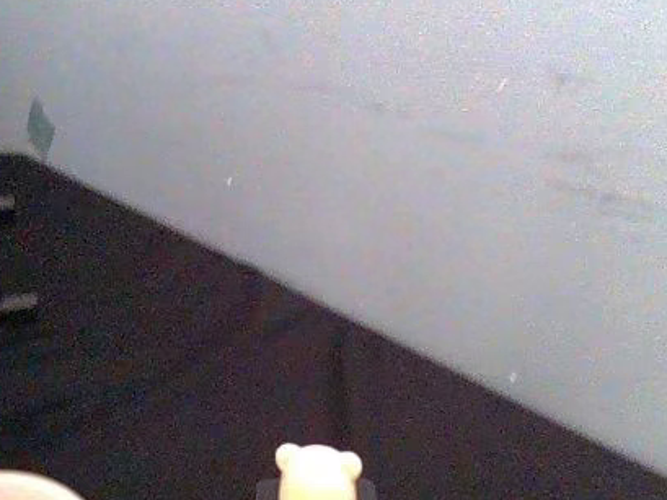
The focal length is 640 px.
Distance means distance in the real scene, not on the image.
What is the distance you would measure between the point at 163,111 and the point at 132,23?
0.267ft

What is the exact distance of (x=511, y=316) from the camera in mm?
444

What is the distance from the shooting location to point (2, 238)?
626mm

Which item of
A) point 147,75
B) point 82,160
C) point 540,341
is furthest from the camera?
point 82,160

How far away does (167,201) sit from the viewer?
653 mm

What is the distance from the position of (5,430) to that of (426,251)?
31.3cm

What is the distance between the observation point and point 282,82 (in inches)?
19.66

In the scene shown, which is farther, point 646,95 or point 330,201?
point 330,201

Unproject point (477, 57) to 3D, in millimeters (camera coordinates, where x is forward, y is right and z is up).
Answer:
(397, 85, 114)

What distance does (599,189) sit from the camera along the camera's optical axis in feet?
1.24

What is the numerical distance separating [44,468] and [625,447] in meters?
0.37

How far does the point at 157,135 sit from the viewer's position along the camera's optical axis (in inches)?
24.51

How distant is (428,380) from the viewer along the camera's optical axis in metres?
0.46

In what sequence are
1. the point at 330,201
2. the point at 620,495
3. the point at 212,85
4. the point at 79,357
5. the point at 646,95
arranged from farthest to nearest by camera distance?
the point at 212,85 → the point at 330,201 → the point at 79,357 → the point at 620,495 → the point at 646,95

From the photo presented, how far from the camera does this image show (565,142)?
1.253ft

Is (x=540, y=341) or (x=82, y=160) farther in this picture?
(x=82, y=160)

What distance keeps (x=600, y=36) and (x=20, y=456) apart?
41.3 cm

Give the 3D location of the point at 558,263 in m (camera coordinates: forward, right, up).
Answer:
(0.410, 0.139, -0.009)

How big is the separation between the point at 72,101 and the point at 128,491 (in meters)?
0.48

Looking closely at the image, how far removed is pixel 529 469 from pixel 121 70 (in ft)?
1.66

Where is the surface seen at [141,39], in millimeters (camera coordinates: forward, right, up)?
(586, -176, 191)

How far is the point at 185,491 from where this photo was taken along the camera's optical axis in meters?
0.37

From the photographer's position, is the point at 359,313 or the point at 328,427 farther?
the point at 359,313
